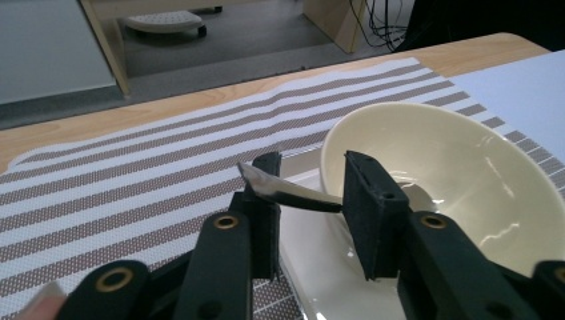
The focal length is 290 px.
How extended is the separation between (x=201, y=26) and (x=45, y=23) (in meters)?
0.762

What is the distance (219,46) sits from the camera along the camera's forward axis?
61.16 inches

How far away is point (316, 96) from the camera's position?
30.1cm

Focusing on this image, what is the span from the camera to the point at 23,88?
1.071 meters

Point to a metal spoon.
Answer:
[280,191]

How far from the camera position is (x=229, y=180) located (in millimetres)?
223

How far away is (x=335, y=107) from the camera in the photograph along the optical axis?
0.290 meters

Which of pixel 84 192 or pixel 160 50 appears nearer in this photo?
pixel 84 192

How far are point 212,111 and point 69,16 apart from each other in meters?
1.039

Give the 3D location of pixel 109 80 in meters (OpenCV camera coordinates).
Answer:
(-0.709, -0.325, 1.175)

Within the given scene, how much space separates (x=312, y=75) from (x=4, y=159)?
314 millimetres

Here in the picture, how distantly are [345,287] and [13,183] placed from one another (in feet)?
0.811

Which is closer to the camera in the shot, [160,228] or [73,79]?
[160,228]

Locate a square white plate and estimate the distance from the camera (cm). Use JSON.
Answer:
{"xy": [313, 267], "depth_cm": 18.1}

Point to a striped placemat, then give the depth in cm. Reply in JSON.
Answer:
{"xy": [125, 180], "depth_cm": 21.9}

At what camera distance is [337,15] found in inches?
61.58

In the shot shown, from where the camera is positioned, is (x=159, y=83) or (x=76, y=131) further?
(x=159, y=83)

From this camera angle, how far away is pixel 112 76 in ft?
3.831

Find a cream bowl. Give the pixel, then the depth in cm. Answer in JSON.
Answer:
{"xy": [455, 180], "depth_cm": 19.3}

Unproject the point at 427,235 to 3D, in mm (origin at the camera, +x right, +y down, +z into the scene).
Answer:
(33, 17, 65)

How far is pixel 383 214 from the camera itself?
7.3cm
